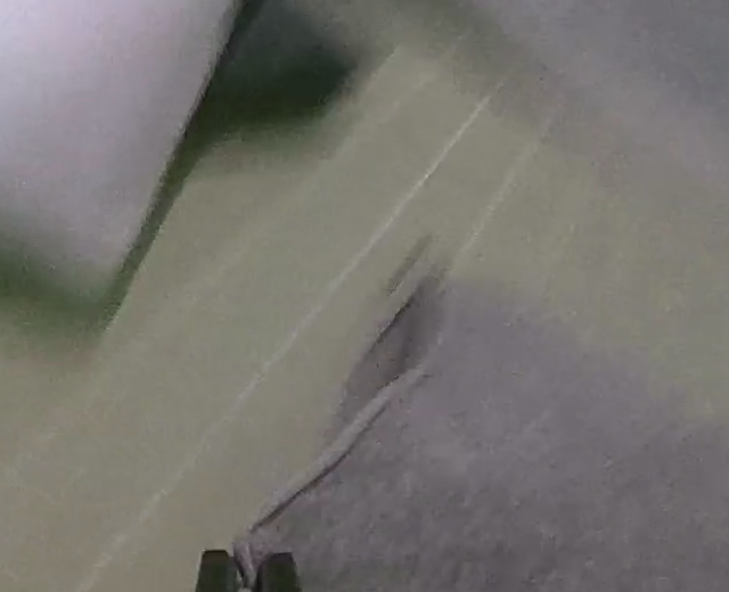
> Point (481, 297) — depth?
Maybe 370 mm.
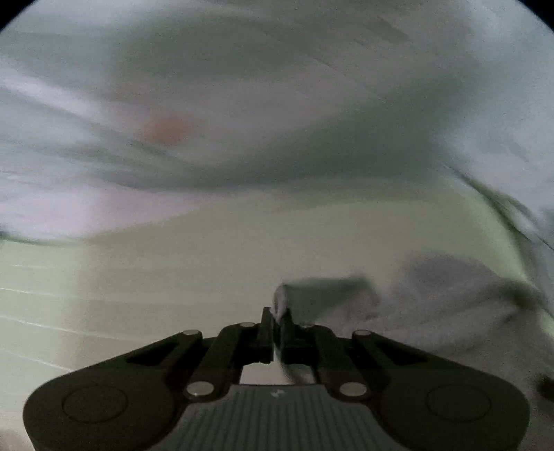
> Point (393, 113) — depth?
Maybe 284 mm.
